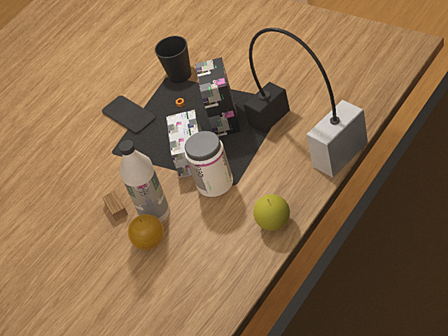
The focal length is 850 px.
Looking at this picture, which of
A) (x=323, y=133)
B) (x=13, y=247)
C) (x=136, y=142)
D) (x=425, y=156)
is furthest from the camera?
(x=136, y=142)

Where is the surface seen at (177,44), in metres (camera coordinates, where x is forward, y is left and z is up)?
(2.118, 0.116, 0.307)

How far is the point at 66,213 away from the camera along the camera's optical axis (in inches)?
75.48

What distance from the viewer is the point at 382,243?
1592 mm

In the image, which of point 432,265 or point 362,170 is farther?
point 362,170

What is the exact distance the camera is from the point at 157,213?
5.973ft

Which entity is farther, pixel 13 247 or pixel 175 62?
pixel 175 62

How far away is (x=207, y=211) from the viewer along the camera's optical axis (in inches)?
72.21

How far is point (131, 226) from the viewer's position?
1767mm

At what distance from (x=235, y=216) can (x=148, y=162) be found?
0.222 m

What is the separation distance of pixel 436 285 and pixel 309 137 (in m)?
0.509

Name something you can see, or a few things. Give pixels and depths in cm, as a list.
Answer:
- jar (208, 164): 177.4 cm
- box (218, 96): 188.5 cm

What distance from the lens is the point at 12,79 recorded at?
2.287 m

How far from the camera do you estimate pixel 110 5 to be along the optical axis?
2417 mm

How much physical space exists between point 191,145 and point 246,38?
1.676 feet

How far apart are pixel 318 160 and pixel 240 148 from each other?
0.682ft

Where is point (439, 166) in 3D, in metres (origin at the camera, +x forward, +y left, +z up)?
(1.729, -0.438, 0.004)

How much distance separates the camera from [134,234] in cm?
175.7
